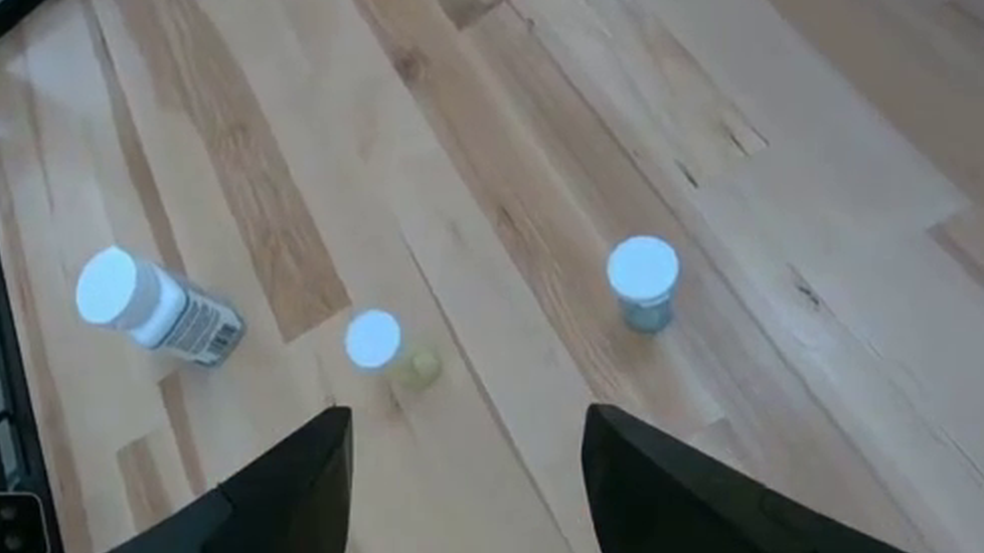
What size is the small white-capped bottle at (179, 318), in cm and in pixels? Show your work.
Actual size ≈ 9.0 cm
Endpoints: (80, 274), (235, 343)
Size in the image = √((235 - 80)² + (343 - 274)²) = 170 px
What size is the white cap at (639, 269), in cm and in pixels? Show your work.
Actual size ≈ 2.7 cm
Endpoints: (606, 269), (679, 269)
Size in the image = 679 - 606 = 73 px
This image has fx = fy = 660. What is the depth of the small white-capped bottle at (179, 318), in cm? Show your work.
Distance = focal length · actual size / size in the image = 660 · 9.0 / 170 = 34.9 cm
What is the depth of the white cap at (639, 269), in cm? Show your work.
Distance = focal length · actual size / size in the image = 660 · 2.7 / 73 = 24.4 cm
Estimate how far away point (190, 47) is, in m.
0.476
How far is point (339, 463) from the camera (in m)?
0.089
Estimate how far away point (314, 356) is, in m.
0.370
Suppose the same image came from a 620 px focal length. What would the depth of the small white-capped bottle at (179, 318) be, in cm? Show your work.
Distance = focal length · actual size / size in the image = 620 · 9.0 / 170 = 32.8 cm
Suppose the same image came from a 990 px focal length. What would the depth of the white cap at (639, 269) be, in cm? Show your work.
Distance = focal length · actual size / size in the image = 990 · 2.7 / 73 = 36.6 cm
